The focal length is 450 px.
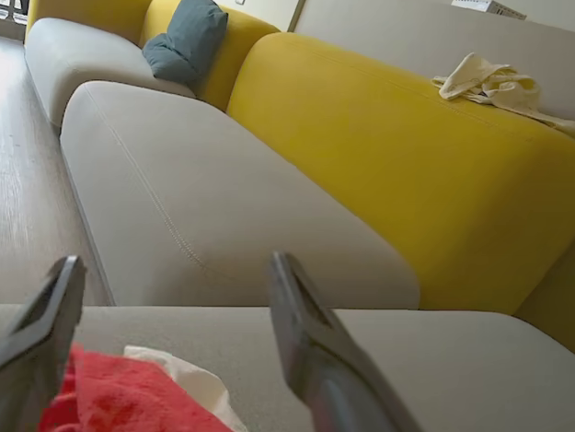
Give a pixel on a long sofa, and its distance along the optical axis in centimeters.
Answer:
(393, 168), 105.8 centimeters

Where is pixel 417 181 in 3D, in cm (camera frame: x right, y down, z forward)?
(25.2, -7.0, 101.0)

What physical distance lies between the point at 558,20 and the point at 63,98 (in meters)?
1.537

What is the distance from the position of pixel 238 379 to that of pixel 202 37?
1399 millimetres

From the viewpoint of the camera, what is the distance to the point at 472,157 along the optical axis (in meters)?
0.952

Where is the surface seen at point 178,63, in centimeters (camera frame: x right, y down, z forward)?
(-38.9, -56.2, 161.9)

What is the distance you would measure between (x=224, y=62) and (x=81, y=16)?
1.209m

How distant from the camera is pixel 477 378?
66.3 centimetres

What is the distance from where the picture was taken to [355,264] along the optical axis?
868 mm

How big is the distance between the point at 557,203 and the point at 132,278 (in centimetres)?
76.7

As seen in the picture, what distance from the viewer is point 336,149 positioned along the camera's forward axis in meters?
1.183

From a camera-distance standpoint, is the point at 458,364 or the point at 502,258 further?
the point at 502,258

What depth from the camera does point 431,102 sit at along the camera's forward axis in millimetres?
1048

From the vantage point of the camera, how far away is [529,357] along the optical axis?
78.5 cm

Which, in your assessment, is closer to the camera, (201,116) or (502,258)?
(502,258)

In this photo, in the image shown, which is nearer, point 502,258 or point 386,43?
point 502,258

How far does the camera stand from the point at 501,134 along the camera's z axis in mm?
947

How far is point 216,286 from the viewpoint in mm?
690
